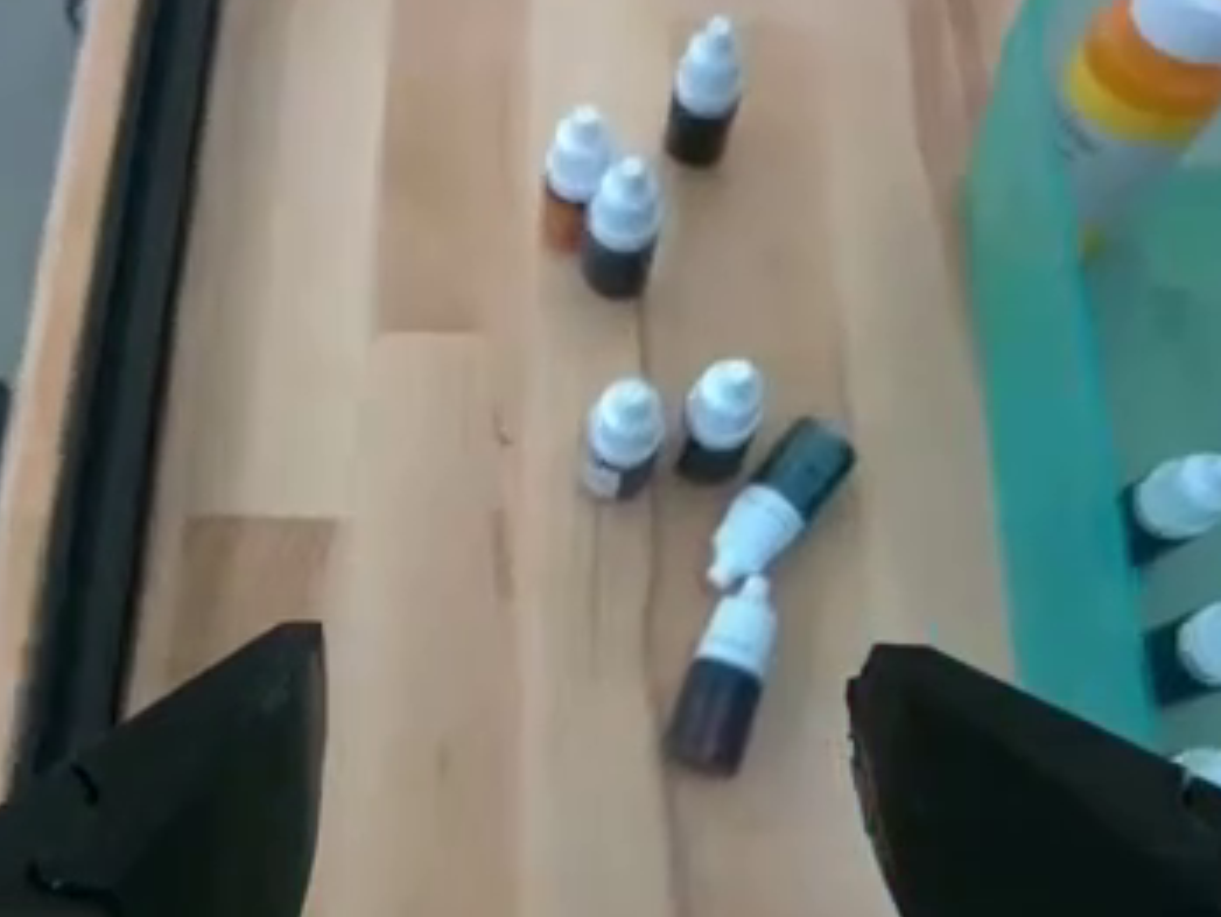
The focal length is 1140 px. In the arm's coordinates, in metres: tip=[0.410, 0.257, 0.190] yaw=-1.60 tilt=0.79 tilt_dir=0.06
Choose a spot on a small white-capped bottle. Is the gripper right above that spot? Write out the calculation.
Small white-capped bottle: at (624, 428)
Spot straight below the gripper: (614, 871)
Error right in the image ≈ 0.006 m
Error up in the image ≈ 0.093 m
Image right, in the arm's axes = (cos(yaw), sin(yaw)) = (cos(-1.60), sin(-1.60)) = (-0.029, -1.000)
Image up, in the arm's axes = (-sin(yaw), cos(yaw)) = (1.000, -0.029)
Move = error right × image right + error up × image up = 0.006 × (-0.029, -1.000) + 0.093 × (1.000, -0.029) = (0.093, -0.009) m
Goal = tip + move = (0.410, 0.257) + (0.093, -0.009) = (0.503, 0.248) m
Distance to move = √(0.093² + (-0.009)²) = 0.093 m
Lined up (within 0.02 m)? 0.093 ≥ 0.02, so no
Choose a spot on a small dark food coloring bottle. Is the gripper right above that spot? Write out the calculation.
Small dark food coloring bottle: at (711, 719)
Spot straight below the gripper: (614, 871)
Error right in the image ≈ 0.023 m
Error up in the image ≈ 0.031 m
Image right, in the arm's axes = (cos(yaw), sin(yaw)) = (cos(-1.60), sin(-1.60)) = (-0.029, -1.000)
Image up, in the arm's axes = (-sin(yaw), cos(yaw)) = (1.000, -0.029)
Move = error right × image right + error up × image up = 0.023 × (-0.029, -1.000) + 0.031 × (1.000, -0.029) = (0.030, -0.024) m
Goal = tip + move = (0.410, 0.257) + (0.030, -0.024) = (0.440, 0.233) m
Distance to move = √(0.030² + (-0.024)²) = 0.038 m
Lined up (within 0.02 m)? 0.038 ≥ 0.02, so no
